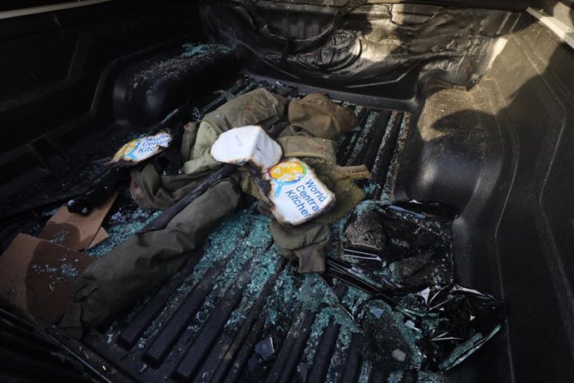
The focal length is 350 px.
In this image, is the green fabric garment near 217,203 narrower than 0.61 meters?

Yes.

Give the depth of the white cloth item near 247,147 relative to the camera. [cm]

Approx. 97.0 centimeters.

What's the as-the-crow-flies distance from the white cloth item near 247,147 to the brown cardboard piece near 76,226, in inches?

Approx. 19.2 inches.

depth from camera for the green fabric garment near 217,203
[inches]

Approx. 34.9 inches.

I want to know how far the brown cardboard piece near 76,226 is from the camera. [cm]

Approx. 89.8 centimeters.

